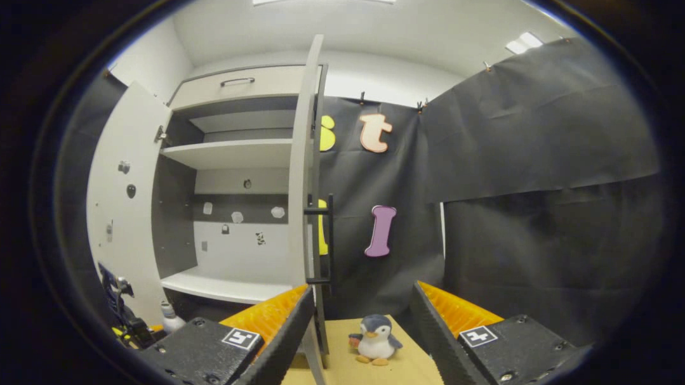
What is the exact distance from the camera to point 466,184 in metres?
0.778

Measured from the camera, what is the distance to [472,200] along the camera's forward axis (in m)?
0.761

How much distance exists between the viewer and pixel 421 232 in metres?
1.052

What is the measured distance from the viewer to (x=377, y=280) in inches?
39.03

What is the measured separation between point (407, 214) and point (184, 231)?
106.9 centimetres

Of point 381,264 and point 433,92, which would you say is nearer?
point 381,264

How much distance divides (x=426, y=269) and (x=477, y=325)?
1.102 metres

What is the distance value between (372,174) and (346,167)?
0.478 feet

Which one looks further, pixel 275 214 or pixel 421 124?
pixel 421 124

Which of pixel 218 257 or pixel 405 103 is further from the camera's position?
pixel 405 103

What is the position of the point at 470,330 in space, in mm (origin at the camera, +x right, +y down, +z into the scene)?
(58, 71, 57)

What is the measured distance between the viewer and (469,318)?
72 millimetres

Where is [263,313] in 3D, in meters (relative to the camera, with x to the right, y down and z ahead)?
(-0.050, 0.081, 0.095)

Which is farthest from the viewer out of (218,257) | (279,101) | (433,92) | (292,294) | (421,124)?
(433,92)

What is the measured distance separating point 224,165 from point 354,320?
0.958 meters

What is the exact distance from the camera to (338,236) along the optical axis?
1.000 metres

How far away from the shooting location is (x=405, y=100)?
1250mm

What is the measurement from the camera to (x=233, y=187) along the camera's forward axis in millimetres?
689

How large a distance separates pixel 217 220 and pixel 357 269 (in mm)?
729

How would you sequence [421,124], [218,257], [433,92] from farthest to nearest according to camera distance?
[433,92], [421,124], [218,257]

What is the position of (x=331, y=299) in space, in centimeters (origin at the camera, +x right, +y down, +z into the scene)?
(-6.9, 63.3, 93.2)

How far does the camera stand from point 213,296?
430mm

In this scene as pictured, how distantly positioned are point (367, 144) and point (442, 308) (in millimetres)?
1096
